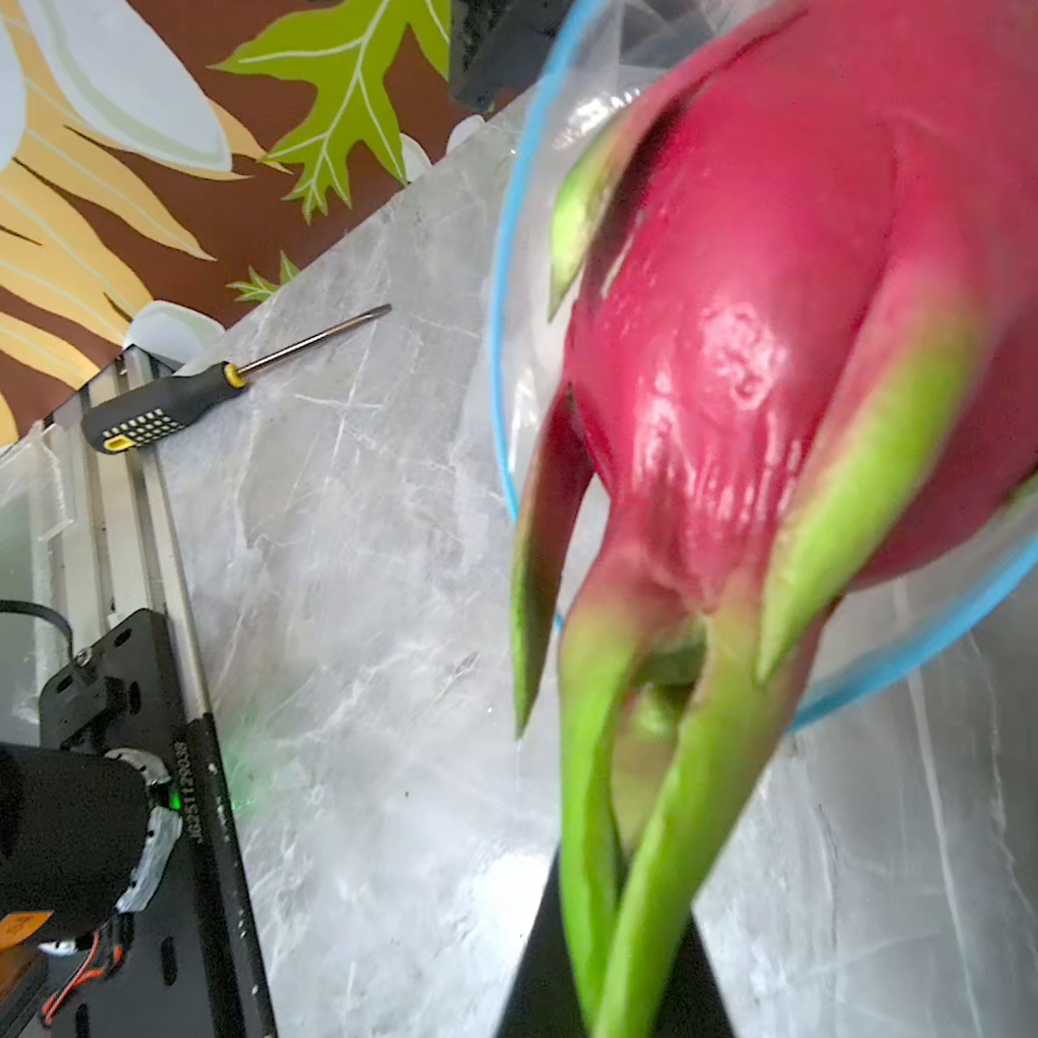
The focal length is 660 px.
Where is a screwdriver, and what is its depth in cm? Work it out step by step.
Position in the image: (167, 405)
Edge pixels: (88, 438), (384, 314)
Size in pixels = √((384 − 88)² + (438 − 314)²) = 321 px
Real size ≈ 18.5 cm
Depth = focal length × real size ÷ size in pixels = 660 × 18.5 ÷ 321 = 38.0 cm
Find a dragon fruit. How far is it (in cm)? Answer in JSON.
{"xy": [836, 233], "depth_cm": 6.7}
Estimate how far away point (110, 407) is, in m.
0.381
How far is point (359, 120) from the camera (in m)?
0.437
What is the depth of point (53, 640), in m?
0.355
